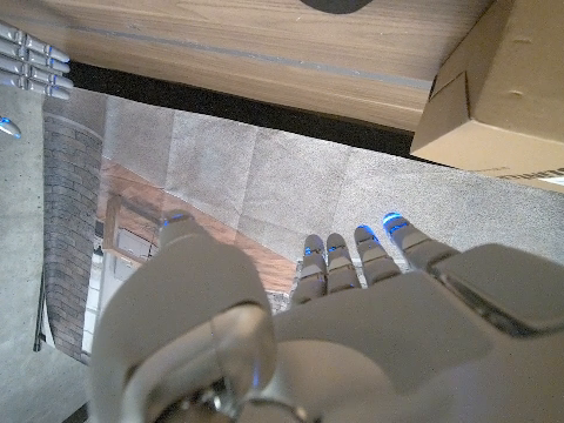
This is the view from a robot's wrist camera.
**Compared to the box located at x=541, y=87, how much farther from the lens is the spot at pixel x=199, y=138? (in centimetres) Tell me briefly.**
Just about 49.6 cm.

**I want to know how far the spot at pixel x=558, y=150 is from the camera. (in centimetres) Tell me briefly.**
Around 16.6 cm.

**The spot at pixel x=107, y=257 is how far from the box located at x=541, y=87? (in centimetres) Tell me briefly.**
roughly 92.6 cm

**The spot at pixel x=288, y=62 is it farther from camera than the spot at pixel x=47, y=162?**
No

